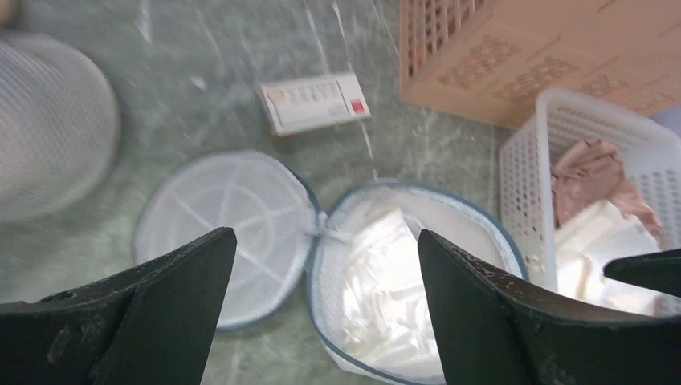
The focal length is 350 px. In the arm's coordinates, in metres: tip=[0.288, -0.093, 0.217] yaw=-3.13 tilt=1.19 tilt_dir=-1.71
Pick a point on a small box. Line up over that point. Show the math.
Small box: pixel (311, 103)
Where the gripper would land: (268, 262)
Gap right in the image ≈ 0.036 m
Gap up in the image ≈ 0.166 m
Image right, in the arm's axes = (cos(yaw), sin(yaw)) = (cos(-3.13), sin(-3.13)) = (-1.000, -0.012)
Image up, in the arm's axes = (-sin(yaw), cos(yaw)) = (0.012, -1.000)
Move = gap right × image right + gap up × image up = 0.036 × (-1.000, -0.012) + 0.166 × (0.012, -1.000) = (-0.034, -0.166) m
New position = tip + move = (0.288, -0.093) + (-0.034, -0.166) = (0.254, -0.259) m
Length of the move = √((-0.034)² + (-0.166)²) = 0.169 m
Lined up before the move (within 0.02 m)? 0.169 ≥ 0.02, so no
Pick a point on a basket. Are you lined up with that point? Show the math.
Basket: pixel (573, 118)
Where the gripper would land: (268, 262)
Gap right in the image ≈ 0.362 m
Gap up in the image ≈ 0.189 m
Image right, in the arm's axes = (cos(yaw), sin(yaw)) = (cos(-3.13), sin(-3.13)) = (-1.000, -0.012)
Image up, in the arm's axes = (-sin(yaw), cos(yaw)) = (0.012, -1.000)
Move = gap right × image right + gap up × image up = 0.362 × (-1.000, -0.012) + 0.189 × (0.012, -1.000) = (-0.360, -0.193) m
New position = tip + move = (0.288, -0.093) + (-0.360, -0.193) = (-0.072, -0.286) m
Length of the move = √((-0.360)² + (-0.193)²) = 0.408 m
Lined up (within 0.02 m)? 0.408 ≥ 0.02, so no
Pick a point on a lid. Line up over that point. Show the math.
Lid: pixel (234, 190)
Where the gripper would land: (268, 262)
Gap right in the image ≈ -0.032 m
Gap up in the image ≈ 0.061 m
Image right, in the arm's axes = (cos(yaw), sin(yaw)) = (cos(-3.13), sin(-3.13)) = (-1.000, -0.012)
Image up, in the arm's axes = (-sin(yaw), cos(yaw)) = (0.012, -1.000)
Move = gap right × image right + gap up × image up = -0.032 × (-1.000, -0.012) + 0.061 × (0.012, -1.000) = (0.033, -0.061) m
New position = tip + move = (0.288, -0.093) + (0.033, -0.061) = (0.321, -0.154) m
Length of the move = √(0.033² + (-0.061)²) = 0.069 m
Lined up before the move (within 0.02 m)? 0.069 ≥ 0.02, so no
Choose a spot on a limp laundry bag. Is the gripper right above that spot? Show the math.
Limp laundry bag: pixel (386, 325)
Where the gripper would land: (268, 262)
Gap right in the image ≈ 0.106 m
Gap up in the image ≈ -0.051 m
Image right, in the arm's axes = (cos(yaw), sin(yaw)) = (cos(-3.13), sin(-3.13)) = (-1.000, -0.012)
Image up, in the arm's axes = (-sin(yaw), cos(yaw)) = (0.012, -1.000)
Move = gap right × image right + gap up × image up = 0.106 × (-1.000, -0.012) + (-0.051) × (0.012, -1.000) = (-0.107, 0.050) m
New position = tip + move = (0.288, -0.093) + (-0.107, 0.050) = (0.181, -0.043) m
Length of the move = √((-0.107)² + 0.050²) = 0.118 m
Lined up (within 0.02 m)? 0.118 ≥ 0.02, so no
